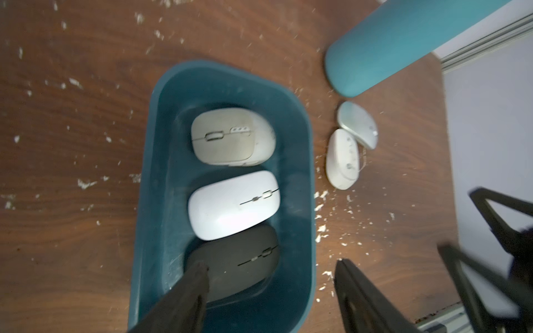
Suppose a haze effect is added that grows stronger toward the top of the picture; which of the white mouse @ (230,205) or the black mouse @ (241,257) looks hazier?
the white mouse
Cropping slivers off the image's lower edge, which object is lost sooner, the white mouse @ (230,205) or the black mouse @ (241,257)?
the black mouse
